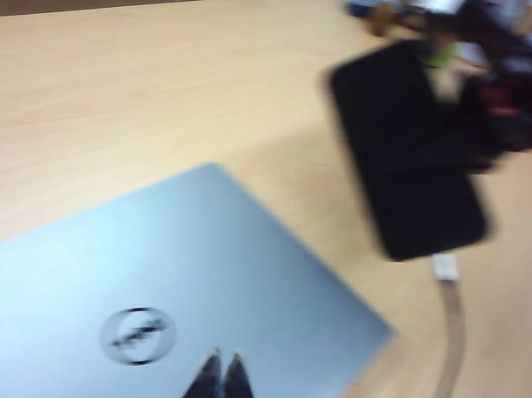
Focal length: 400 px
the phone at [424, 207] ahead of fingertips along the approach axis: 17.6 centimetres.
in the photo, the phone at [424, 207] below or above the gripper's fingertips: Above.
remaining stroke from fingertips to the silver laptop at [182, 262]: 18.7 centimetres.
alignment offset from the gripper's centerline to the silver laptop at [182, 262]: Left 5.6 centimetres; down 10.7 centimetres.
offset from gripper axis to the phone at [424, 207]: Right 11.9 centimetres; down 5.1 centimetres.
